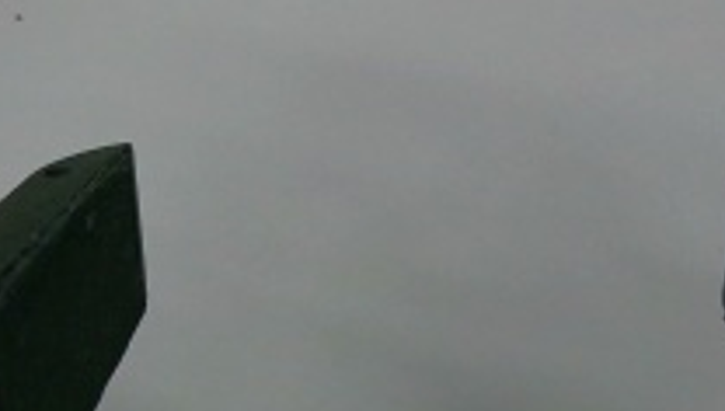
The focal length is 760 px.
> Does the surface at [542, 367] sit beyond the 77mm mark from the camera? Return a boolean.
true
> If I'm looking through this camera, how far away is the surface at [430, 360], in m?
0.142m
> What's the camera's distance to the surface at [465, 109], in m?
0.175m
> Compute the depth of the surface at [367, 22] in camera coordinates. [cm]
18.7cm
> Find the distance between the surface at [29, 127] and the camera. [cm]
16.2cm
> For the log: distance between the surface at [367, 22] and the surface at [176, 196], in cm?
6.7cm
